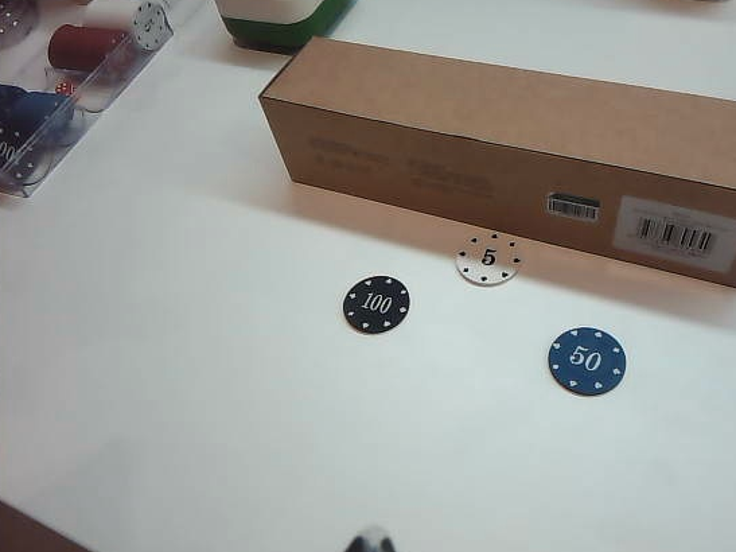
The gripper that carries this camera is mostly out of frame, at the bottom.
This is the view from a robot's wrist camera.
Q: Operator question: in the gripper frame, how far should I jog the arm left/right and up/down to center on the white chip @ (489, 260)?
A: right by 3.9 centimeters, then down by 8.4 centimeters
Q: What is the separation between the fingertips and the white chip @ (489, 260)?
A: 27.1 centimeters
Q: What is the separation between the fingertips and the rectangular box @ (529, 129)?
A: 26.5 centimeters
